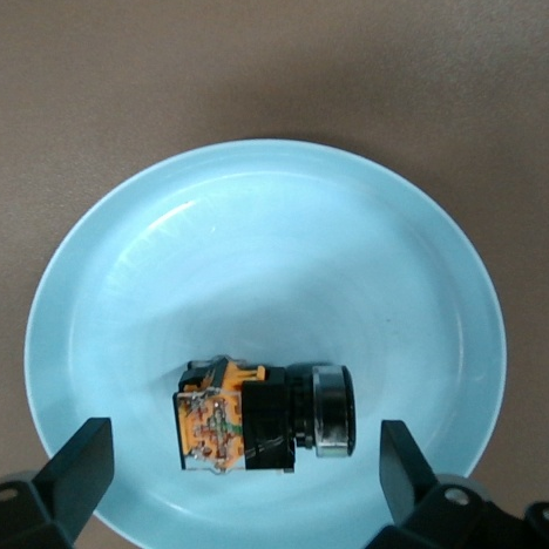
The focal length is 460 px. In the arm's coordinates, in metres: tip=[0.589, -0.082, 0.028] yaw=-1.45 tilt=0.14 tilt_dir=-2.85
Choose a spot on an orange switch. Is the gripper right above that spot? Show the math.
Orange switch: at (262, 415)
Spot straight below the gripper: (246, 439)
Gap right in the picture ≈ 0.006 m
Gap up in the picture ≈ 0.009 m
Picture right, in the arm's axes = (cos(yaw), sin(yaw)) = (cos(-1.45), sin(-1.45)) = (0.121, -0.993)
Picture up, in the arm's axes = (-sin(yaw), cos(yaw)) = (0.993, 0.121)
Move = gap right × picture right + gap up × picture up = 0.006 × (0.121, -0.993) + 0.009 × (0.993, 0.121) = (0.010, -0.005) m
Goal = tip + move = (0.589, -0.082) + (0.010, -0.005) = (0.599, -0.087) m
Distance to move = √(0.010² + (-0.005)²) = 0.011 m
Lined up (within 0.02 m)? 0.011 < 0.02, so yes
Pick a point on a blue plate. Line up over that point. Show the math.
Blue plate: at (246, 221)
Spot straight below the gripper: (246, 439)
Gap right in the picture ≈ 0.002 m
Gap up in the picture ≈ 0.078 m
Picture right, in the arm's axes = (cos(yaw), sin(yaw)) = (cos(-1.45), sin(-1.45)) = (0.121, -0.993)
Picture up, in the arm's axes = (-sin(yaw), cos(yaw)) = (0.993, 0.121)
Move = gap right × picture right + gap up × picture up = 0.002 × (0.121, -0.993) + 0.078 × (0.993, 0.121) = (0.078, 0.007) m
Goal = tip + move = (0.589, -0.082) + (0.078, 0.007) = (0.667, -0.075) m
Distance to move = √(0.078² + 0.007²) = 0.078 m
Lined up before moving (within 0.02 m)? 0.078 ≥ 0.02, so no
